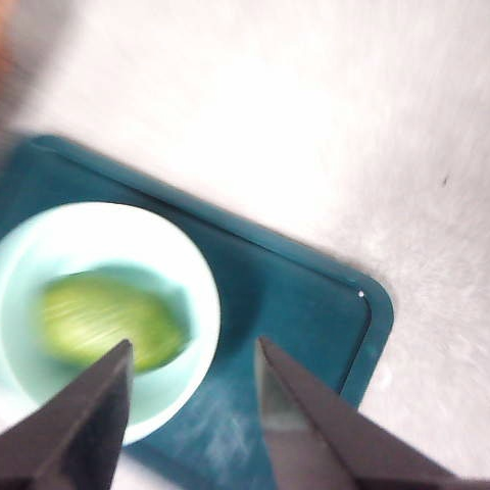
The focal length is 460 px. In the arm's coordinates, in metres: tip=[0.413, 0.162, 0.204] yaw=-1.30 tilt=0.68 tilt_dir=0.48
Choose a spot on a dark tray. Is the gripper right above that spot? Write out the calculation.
Dark tray: at (284, 291)
Spot straight below the gripper: (233, 371)
Gap right in the image: about 0.032 m
Gap up in the image: about 0.047 m
Image right, in the arm's axes = (cos(yaw), sin(yaw)) = (cos(-1.30), sin(-1.30)) = (0.267, -0.964)
Image up, in the arm's axes = (-sin(yaw), cos(yaw)) = (0.964, 0.267)
Move = gap right * image right + gap up * image up = 0.032 * (0.267, -0.964) + 0.047 * (0.964, 0.267) = (0.054, -0.018) m
New position = tip + move = (0.413, 0.162) + (0.054, -0.018) = (0.467, 0.144) m
Distance to move = sqrt(0.054^2 + (-0.018)^2) = 0.057 m
Lined up (within 0.02 m)? 0.057 >= 0.02, so no
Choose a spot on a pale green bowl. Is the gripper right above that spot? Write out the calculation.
Pale green bowl: at (71, 239)
Spot straight below the gripper: (233, 371)
Gap right in the image: about -0.086 m
Gap up in the image: about 0.068 m
Image right, in the arm's axes = (cos(yaw), sin(yaw)) = (cos(-1.30), sin(-1.30)) = (0.267, -0.964)
Image up, in the arm's axes = (-sin(yaw), cos(yaw)) = (0.964, 0.267)
Move = gap right * image right + gap up * image up = -0.086 * (0.267, -0.964) + 0.068 * (0.964, 0.267) = (0.043, 0.101) m
New position = tip + move = (0.413, 0.162) + (0.043, 0.101) = (0.456, 0.263) m
Distance to move = sqrt(0.043^2 + 0.101^2) = 0.110 m
Lined up (within 0.02 m)? 0.110 >= 0.02, so no
